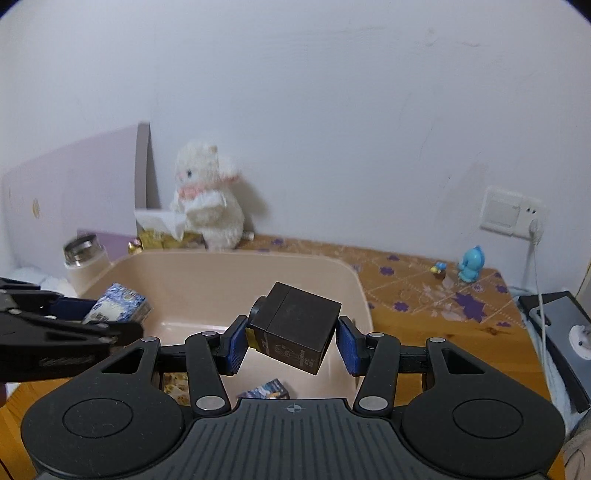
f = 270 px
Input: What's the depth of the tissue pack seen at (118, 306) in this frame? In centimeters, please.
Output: 17.8 cm
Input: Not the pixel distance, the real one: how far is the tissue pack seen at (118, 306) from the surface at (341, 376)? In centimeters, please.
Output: 22.2 cm
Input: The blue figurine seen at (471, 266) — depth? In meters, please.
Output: 0.427 m
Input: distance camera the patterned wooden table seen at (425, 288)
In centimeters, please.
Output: 43.3 cm
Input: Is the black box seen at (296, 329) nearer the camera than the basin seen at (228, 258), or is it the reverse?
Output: the black box
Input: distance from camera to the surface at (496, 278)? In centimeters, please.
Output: 45.1 cm
